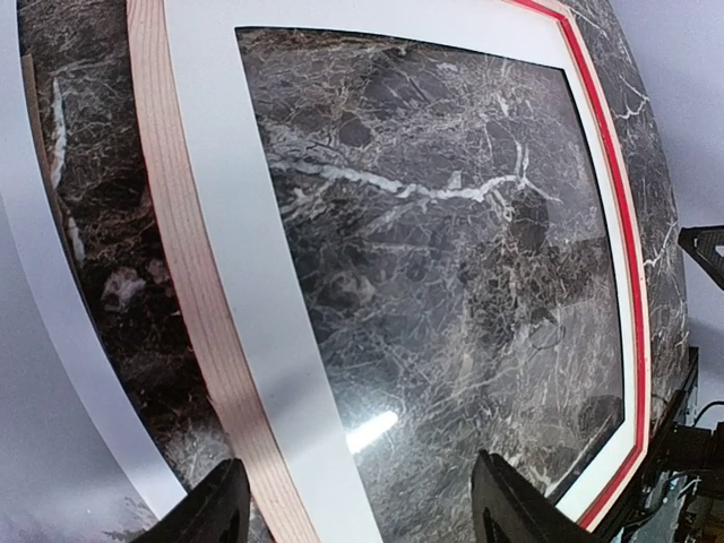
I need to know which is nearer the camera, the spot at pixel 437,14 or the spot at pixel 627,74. the spot at pixel 437,14
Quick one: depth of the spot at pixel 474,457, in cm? 18.7cm
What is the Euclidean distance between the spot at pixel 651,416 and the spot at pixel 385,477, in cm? 38.1cm
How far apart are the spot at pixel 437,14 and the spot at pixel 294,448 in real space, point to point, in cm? 23.4cm
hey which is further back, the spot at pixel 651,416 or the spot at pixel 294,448 the spot at pixel 651,416
